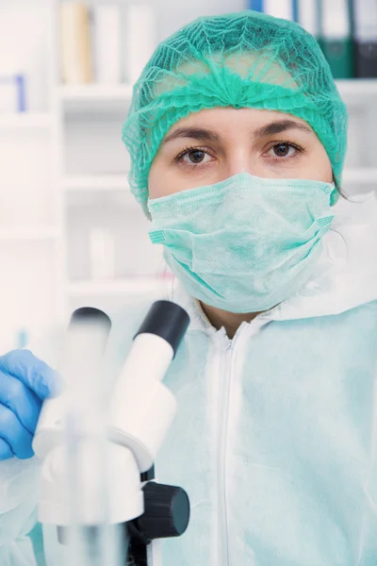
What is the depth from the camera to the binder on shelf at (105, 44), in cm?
218.4
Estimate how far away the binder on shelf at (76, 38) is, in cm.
218.2
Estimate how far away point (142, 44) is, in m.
2.172
